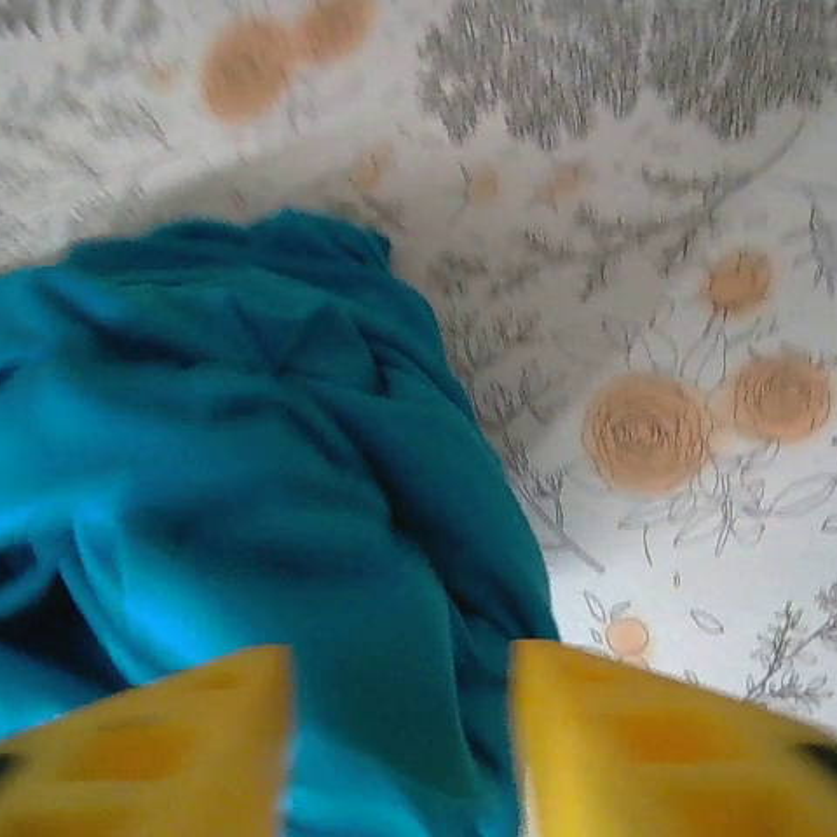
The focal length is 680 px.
Where along the depth axis is the cloth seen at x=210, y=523, counting from the camera? Use inches. Answer: Around 6.2 inches
The gripper must shift which way to line up with the cloth, left or right? Answer: Left
